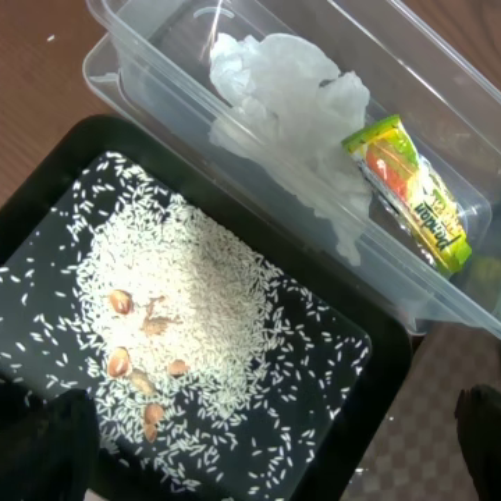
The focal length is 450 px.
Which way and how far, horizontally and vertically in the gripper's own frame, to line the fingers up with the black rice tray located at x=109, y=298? 11.0cm left, 8.8cm down
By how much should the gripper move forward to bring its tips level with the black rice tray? 18.5cm
